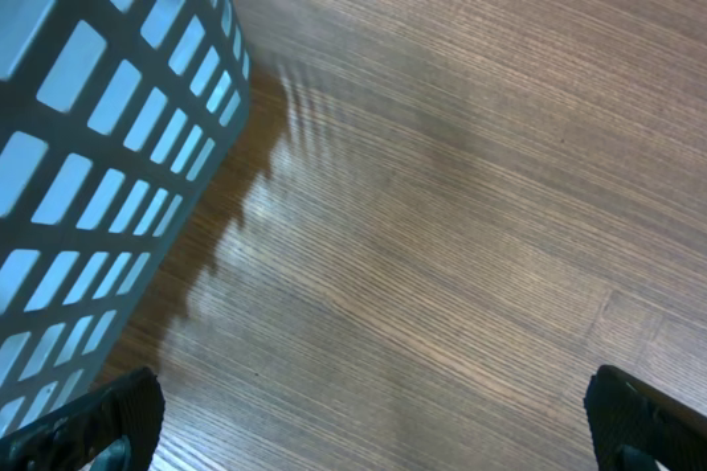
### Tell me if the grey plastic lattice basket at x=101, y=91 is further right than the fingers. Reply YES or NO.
NO.

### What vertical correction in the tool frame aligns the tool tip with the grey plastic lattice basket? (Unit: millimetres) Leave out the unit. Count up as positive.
+54

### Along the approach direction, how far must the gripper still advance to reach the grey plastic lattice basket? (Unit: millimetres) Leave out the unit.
76

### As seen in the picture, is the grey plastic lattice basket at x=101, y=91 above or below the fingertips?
Above.

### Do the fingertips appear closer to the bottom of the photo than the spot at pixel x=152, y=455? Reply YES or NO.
NO.

